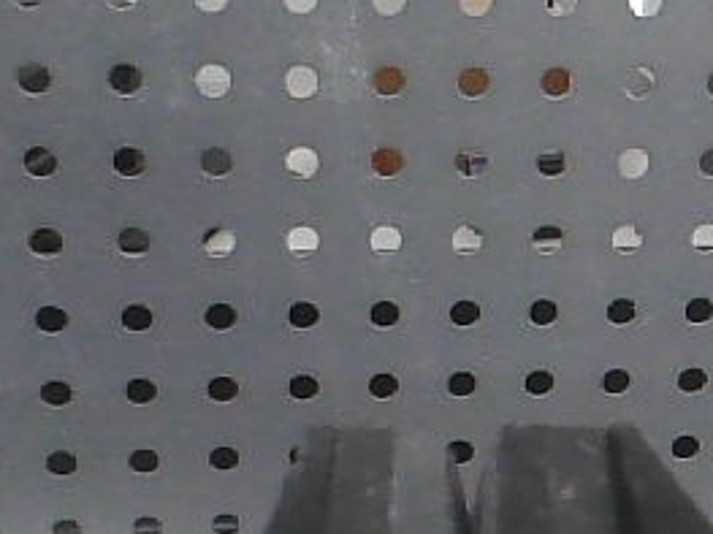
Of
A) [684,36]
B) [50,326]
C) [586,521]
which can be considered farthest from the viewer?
[50,326]

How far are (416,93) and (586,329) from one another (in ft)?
0.179

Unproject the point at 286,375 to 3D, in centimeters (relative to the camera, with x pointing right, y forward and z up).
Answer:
(-1.3, 24.9, -2.0)

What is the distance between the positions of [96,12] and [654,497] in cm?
16.1

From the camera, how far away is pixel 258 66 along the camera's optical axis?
0.235 m

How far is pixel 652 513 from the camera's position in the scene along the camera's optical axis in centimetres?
9.4

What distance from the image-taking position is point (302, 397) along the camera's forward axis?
24.9 cm

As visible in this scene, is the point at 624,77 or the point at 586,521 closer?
the point at 586,521

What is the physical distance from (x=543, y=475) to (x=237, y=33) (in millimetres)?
148

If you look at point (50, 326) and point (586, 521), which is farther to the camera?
point (50, 326)

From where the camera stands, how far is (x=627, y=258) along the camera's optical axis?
9.61 inches

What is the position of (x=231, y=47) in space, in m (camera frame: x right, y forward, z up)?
(-0.022, 0.233, 0.038)

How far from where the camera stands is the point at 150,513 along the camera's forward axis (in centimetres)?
25.6

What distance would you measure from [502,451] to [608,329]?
0.147m

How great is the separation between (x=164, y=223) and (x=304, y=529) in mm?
161

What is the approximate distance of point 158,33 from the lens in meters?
0.231

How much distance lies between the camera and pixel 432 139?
0.243 m

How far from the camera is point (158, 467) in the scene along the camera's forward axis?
25.4 centimetres

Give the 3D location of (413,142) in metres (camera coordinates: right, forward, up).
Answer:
(0.010, 0.242, 0.023)

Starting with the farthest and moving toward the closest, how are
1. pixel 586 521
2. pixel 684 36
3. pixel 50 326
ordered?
pixel 50 326, pixel 684 36, pixel 586 521

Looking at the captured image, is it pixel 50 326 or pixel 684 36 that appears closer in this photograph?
pixel 684 36

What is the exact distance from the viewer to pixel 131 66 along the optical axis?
9.23 inches

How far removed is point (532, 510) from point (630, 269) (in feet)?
0.510
